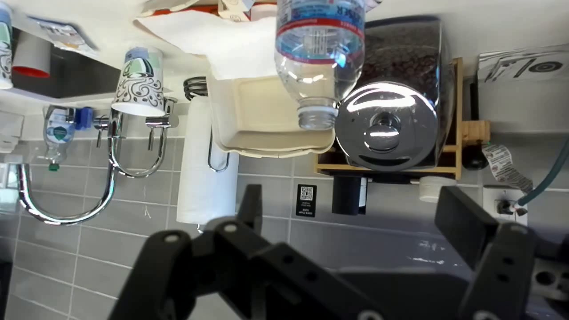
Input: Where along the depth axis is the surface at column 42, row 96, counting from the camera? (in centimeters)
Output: roughly 109.9 cm
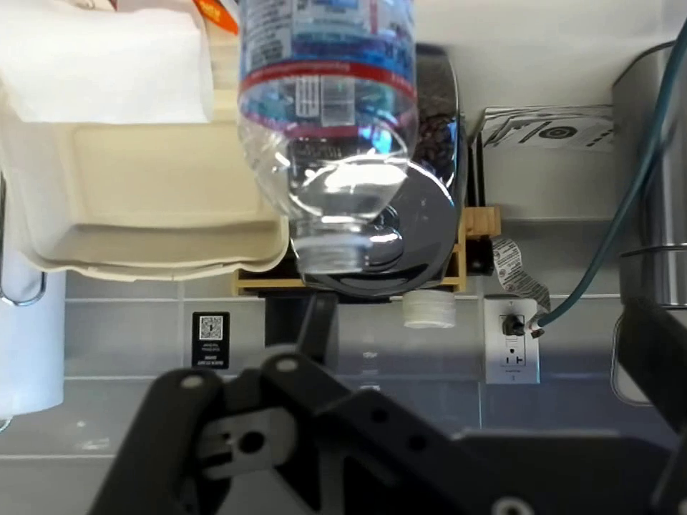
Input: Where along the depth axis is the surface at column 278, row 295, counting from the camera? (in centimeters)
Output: roughly 59.2 cm
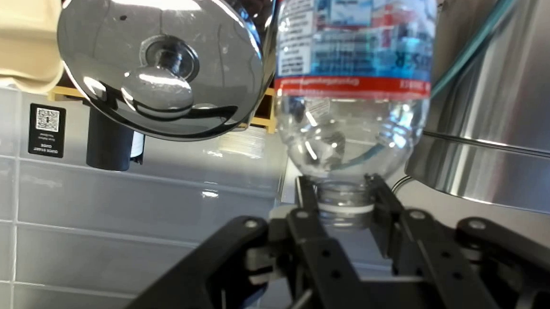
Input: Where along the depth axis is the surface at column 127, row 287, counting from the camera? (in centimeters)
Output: roughly 56.4 cm
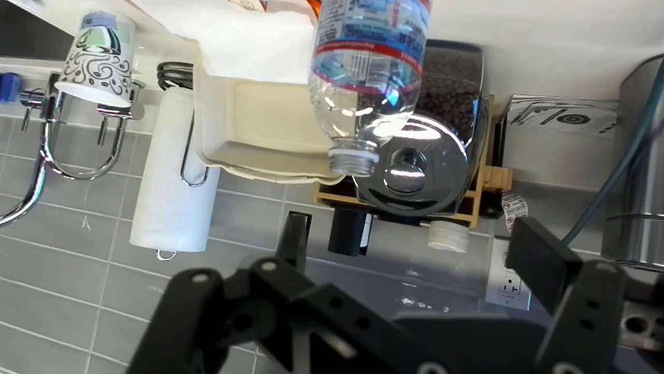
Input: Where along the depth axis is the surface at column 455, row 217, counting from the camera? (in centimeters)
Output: roughly 55.9 cm
